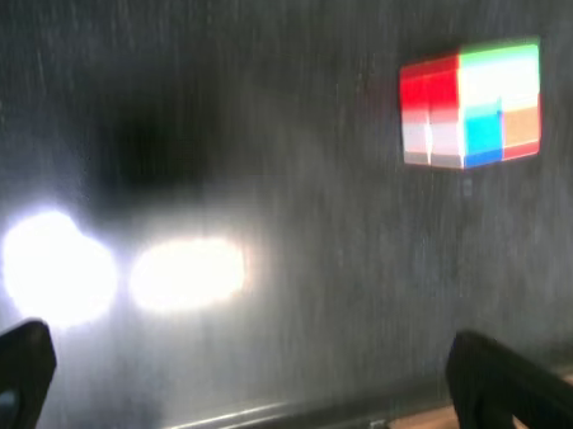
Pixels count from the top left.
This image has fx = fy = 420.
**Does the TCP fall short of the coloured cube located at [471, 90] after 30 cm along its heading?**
no

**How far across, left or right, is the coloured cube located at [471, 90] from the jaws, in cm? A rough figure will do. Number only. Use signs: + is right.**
+11

